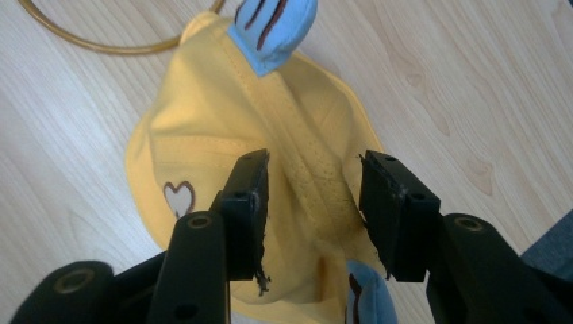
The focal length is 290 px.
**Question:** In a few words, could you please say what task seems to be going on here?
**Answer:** Grasping a yellow cloth item

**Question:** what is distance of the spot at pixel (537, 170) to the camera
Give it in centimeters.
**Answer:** I'd estimate 28.0 cm.

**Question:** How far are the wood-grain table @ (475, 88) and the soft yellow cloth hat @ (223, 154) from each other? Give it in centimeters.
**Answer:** Looks like 26.2 cm.

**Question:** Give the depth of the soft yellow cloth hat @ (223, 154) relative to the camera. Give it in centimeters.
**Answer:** Somewhere near 11.7 cm.

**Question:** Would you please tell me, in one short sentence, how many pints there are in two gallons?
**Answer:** There are 16 pints in two gallons.

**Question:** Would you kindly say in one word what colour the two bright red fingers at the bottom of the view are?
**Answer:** Black

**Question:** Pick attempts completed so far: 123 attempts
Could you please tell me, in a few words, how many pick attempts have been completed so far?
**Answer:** 123 attempts

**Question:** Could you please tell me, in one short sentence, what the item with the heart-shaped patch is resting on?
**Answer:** It is resting on a light wood-grain surface.

